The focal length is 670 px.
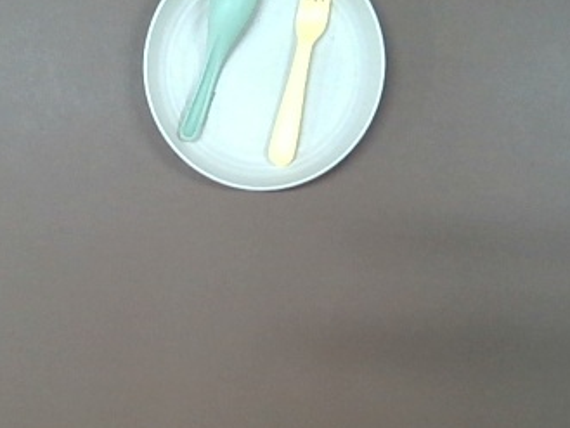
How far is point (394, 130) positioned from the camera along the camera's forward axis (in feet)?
1.99

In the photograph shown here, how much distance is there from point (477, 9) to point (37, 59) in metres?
0.38

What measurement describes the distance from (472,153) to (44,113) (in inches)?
14.89

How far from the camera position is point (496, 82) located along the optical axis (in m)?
0.60

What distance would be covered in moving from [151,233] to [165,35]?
0.17m

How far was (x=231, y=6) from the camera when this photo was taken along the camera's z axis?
0.57 metres

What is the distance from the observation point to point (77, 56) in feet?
1.94

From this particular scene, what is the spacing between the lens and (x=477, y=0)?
0.60 metres

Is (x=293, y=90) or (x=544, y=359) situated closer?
(x=293, y=90)

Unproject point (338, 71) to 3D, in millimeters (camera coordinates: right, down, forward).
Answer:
(44, -120, 597)

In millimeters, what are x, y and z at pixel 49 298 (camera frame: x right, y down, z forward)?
(-221, 79, 610)

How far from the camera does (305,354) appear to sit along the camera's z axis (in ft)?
2.05

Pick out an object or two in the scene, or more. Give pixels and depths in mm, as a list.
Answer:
- plate (255, 111): 599 mm

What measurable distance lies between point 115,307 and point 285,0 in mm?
309

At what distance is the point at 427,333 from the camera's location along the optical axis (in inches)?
24.60

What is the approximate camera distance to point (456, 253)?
0.62m
